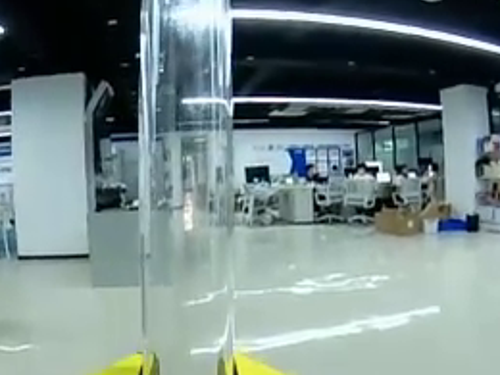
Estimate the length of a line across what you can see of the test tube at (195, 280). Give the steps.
Physical size ~ 2.1 cm
Edges: (143, 280), (231, 280)
Apparent size = 231 - 143 = 88 px
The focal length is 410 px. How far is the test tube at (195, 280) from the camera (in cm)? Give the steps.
Depth = focal length * physical size / apparent size = 410 * 2.1 / 88 = 9.8 cm
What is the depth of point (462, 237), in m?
5.296
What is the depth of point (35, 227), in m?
4.899
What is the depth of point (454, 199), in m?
5.723
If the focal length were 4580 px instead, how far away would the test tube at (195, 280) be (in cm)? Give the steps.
Depth = focal length * physical size / apparent size = 4580 * 2.1 / 88 = 109.3 cm
